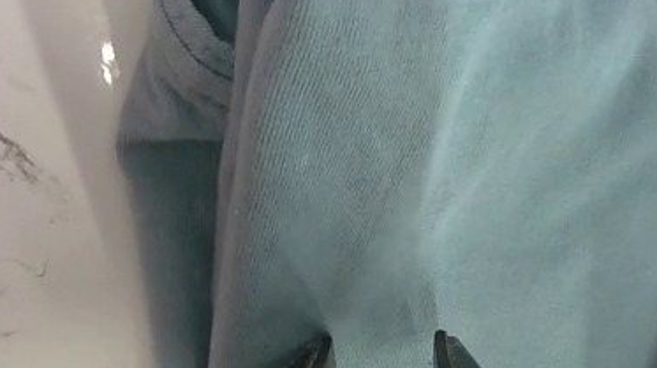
I need to move sideways to line up with the blue-grey cloth near (488, 104), and the move is 0.8 inches right.
Measured along the approach axis, the fingertips are short of the blue-grey cloth near (488, 104) by 1.0 inches.
